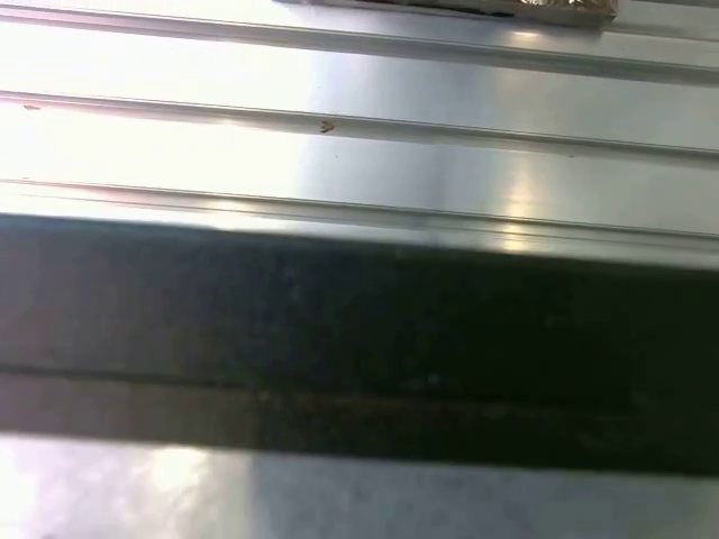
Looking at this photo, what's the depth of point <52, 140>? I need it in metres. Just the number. 0.194
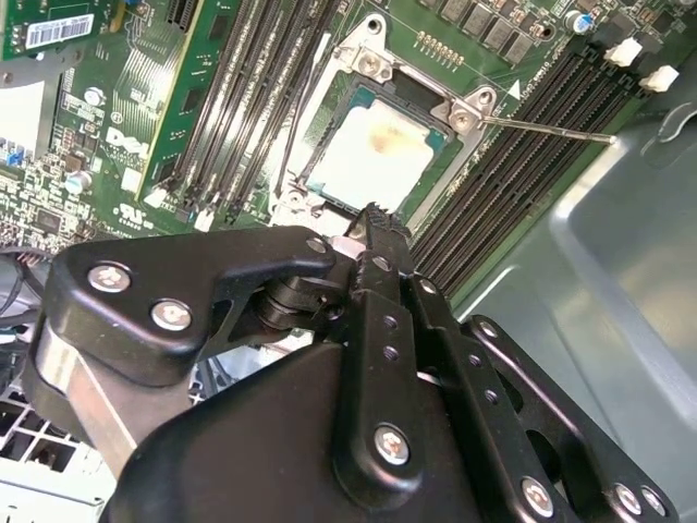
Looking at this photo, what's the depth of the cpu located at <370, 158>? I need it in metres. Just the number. 0.194
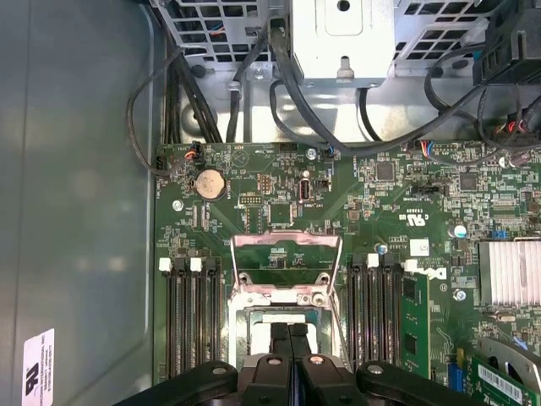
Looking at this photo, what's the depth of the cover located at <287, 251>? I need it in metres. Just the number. 0.233
